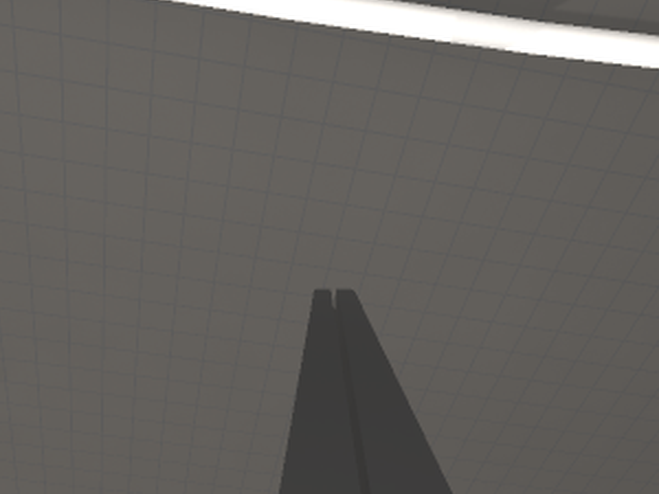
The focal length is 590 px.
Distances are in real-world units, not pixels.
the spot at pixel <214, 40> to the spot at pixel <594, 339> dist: 13.8 cm
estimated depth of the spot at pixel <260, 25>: 12.7 cm
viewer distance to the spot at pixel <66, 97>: 13.2 cm
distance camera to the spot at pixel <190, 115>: 13.7 cm
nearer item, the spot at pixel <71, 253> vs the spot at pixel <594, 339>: the spot at pixel <71, 253>
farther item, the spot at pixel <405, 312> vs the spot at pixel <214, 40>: the spot at pixel <405, 312>
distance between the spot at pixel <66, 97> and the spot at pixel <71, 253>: 4.4 cm
